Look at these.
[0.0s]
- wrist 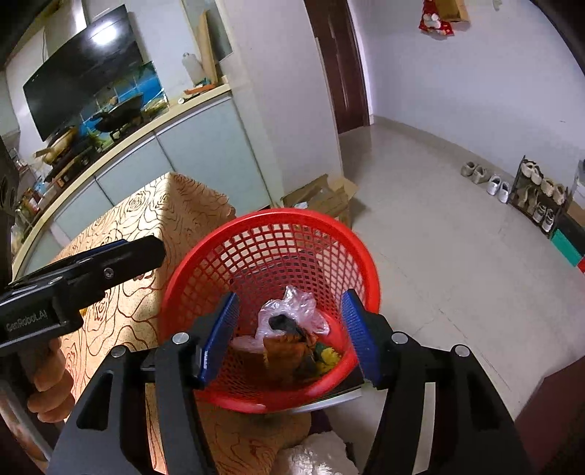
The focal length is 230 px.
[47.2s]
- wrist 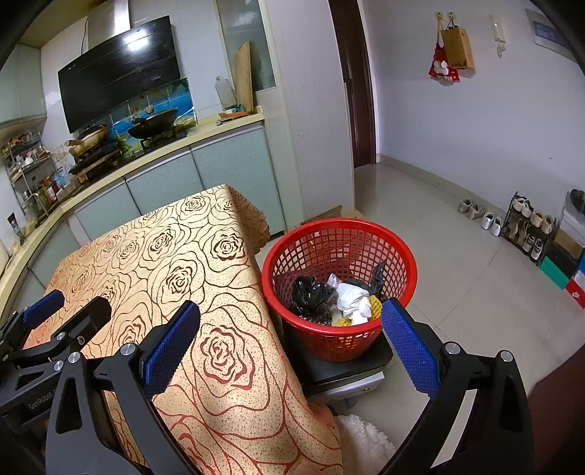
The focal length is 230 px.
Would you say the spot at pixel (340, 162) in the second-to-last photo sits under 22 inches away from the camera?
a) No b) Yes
a
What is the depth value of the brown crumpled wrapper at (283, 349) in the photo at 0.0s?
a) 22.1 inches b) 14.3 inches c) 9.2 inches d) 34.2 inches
c
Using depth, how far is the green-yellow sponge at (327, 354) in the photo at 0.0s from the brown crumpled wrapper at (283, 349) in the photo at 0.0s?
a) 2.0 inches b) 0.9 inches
a
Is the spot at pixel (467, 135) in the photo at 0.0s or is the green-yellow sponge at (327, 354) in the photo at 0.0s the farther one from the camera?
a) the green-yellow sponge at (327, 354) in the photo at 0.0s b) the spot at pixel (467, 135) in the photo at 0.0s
b
